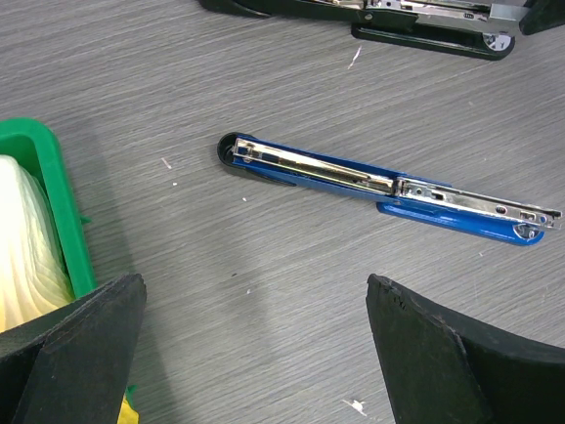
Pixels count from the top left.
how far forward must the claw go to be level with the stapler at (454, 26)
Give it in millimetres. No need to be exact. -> 259 mm.
